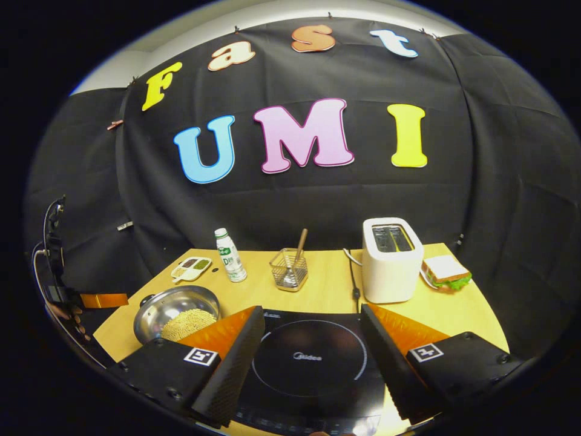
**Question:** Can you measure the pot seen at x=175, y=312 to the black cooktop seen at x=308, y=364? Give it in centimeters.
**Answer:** 42 centimeters

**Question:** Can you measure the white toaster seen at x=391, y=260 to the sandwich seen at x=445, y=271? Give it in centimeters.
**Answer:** 21 centimeters

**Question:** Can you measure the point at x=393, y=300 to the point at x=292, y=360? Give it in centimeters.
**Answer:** 29 centimeters

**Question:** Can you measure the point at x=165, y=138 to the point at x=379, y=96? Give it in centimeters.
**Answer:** 105 centimeters

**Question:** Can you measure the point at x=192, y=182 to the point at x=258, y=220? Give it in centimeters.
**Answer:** 41 centimeters

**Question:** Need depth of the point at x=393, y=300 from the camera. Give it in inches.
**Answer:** 15 inches

